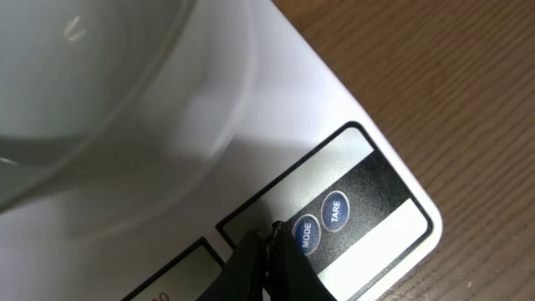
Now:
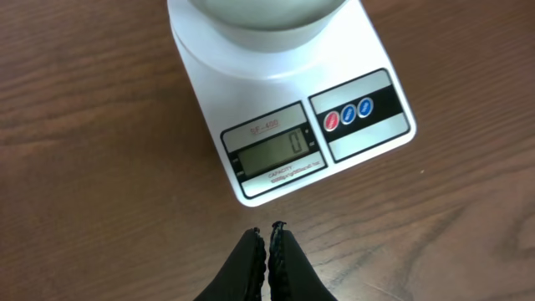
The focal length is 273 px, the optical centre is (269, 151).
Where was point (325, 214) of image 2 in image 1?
out of view
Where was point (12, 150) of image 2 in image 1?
out of view
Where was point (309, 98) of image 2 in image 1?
[219, 227]
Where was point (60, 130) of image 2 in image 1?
out of view
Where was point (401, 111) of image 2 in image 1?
[407, 195]
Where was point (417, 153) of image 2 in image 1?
[451, 251]
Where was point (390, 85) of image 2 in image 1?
[374, 151]
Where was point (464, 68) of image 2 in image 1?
[487, 69]
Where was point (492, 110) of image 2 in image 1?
out of view
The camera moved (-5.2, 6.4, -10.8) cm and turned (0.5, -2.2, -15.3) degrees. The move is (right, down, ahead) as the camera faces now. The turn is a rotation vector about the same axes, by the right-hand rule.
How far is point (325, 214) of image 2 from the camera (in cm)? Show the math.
Same point in image 1: out of view, so can't triangulate
Depth ≈ 21.6 cm
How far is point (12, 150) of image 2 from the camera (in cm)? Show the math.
Same point in image 1: out of view, so can't triangulate
Depth ≈ 22.2 cm
